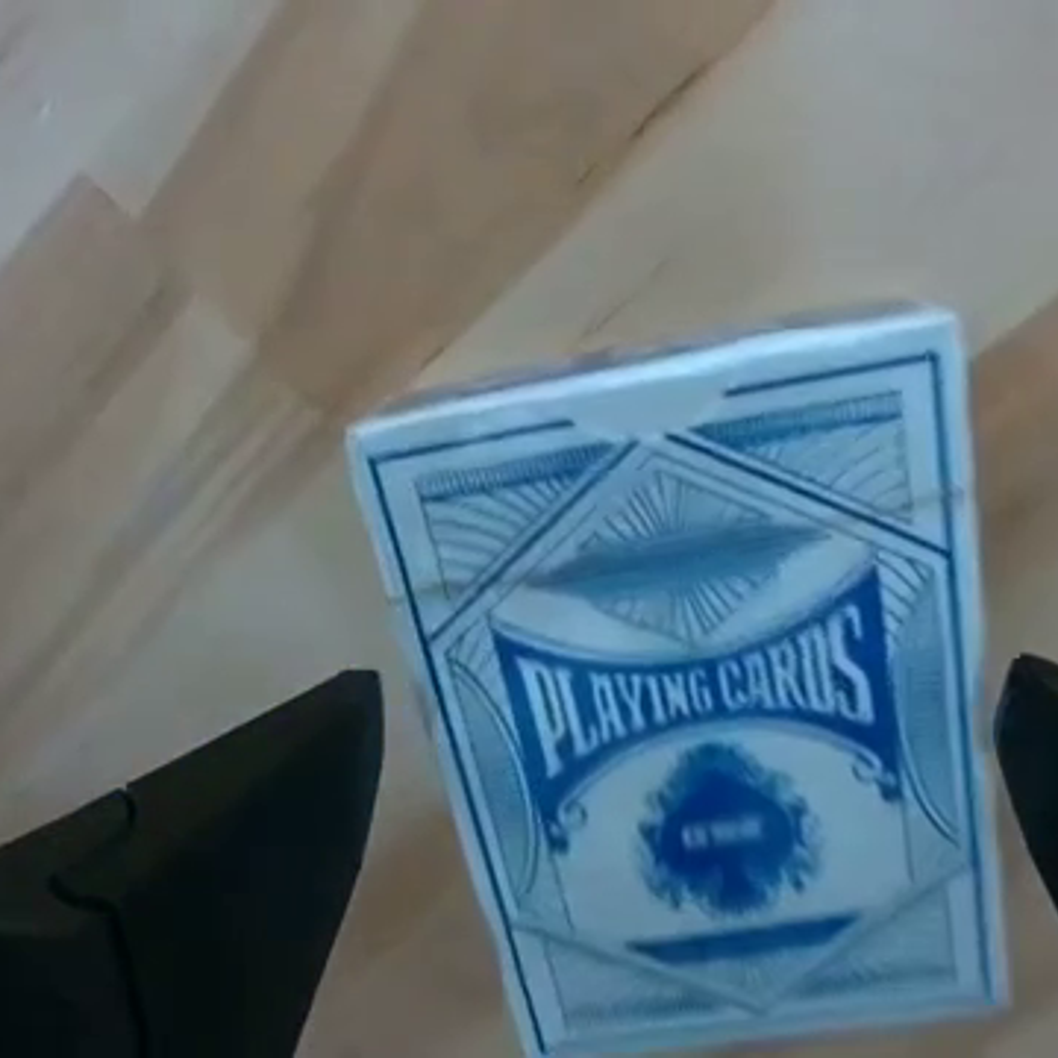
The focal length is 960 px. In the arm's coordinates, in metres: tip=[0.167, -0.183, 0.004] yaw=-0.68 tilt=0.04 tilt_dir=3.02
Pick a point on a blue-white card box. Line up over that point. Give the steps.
Blue-white card box: pixel (656, 530)
Where the gripper would land: (693, 703)
Gap right in the picture ≈ -0.005 m
Gap up in the picture ≈ 0.022 m
Picture right, in the arm's axes = (cos(yaw), sin(yaw)) = (cos(-0.68), sin(-0.68)) = (0.778, -0.629)
Picture up, in the arm's axes = (-sin(yaw), cos(yaw)) = (0.629, 0.778)
Move = gap right * picture right + gap up * picture up = -0.005 * (0.778, -0.629) + 0.022 * (0.629, 0.778) = (0.010, 0.020) m
New position = tip + move = (0.167, -0.183) + (0.010, 0.020) = (0.177, -0.163) m
Distance to move = sqrt(0.010^2 + 0.020^2) = 0.022 m
Lined up before the move (within 0.02 m)? 0.022 >= 0.02, so no
